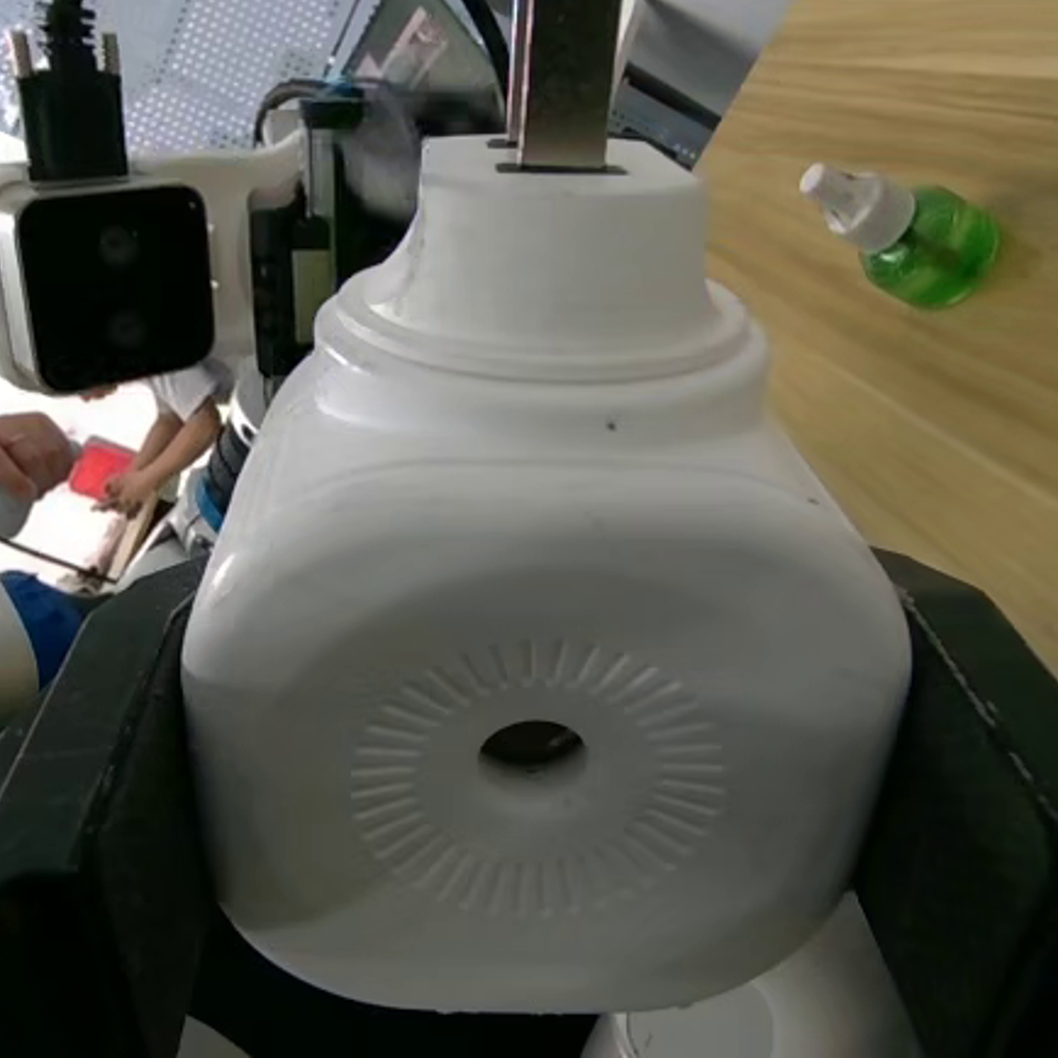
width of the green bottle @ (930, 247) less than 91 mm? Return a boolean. True
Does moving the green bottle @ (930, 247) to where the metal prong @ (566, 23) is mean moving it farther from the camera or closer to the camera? Closer.
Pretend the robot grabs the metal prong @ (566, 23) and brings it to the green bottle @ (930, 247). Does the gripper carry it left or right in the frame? Right.
